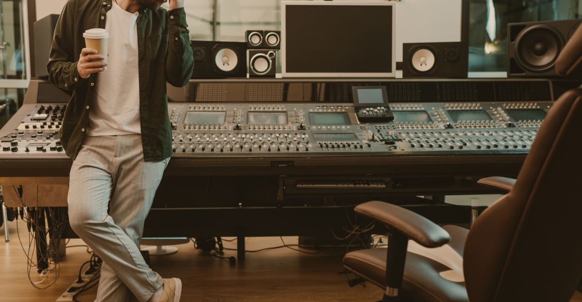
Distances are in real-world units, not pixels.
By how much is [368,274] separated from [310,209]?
4.43 ft

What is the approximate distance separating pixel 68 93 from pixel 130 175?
2.06 ft

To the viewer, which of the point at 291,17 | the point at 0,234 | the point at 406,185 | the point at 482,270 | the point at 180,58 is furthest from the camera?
the point at 0,234

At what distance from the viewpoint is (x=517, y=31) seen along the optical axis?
107 inches

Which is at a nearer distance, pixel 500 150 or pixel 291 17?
pixel 500 150

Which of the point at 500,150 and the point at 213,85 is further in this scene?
the point at 213,85

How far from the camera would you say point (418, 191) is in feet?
7.25

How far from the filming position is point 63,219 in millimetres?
2578

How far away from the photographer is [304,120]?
244cm

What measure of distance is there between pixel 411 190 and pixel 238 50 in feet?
4.09

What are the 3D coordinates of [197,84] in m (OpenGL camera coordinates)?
(-0.52, 0.37, -2.59)

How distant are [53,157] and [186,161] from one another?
574 millimetres

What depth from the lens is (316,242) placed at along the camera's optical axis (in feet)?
10.2

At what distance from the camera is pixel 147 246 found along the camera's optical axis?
3080mm

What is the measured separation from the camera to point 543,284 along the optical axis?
39.6 inches

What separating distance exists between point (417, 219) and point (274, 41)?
1.90m

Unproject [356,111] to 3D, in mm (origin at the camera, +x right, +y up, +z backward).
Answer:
(358, 216, -2521)

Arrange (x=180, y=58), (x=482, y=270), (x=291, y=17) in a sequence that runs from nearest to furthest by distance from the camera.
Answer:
(x=482, y=270)
(x=180, y=58)
(x=291, y=17)

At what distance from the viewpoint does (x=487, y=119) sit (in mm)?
2502

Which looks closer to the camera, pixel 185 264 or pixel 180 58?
pixel 180 58

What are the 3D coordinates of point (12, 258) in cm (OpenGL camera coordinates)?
(-177, -68, -294)

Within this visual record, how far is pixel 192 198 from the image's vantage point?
2.71m

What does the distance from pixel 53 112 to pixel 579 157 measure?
2368 mm
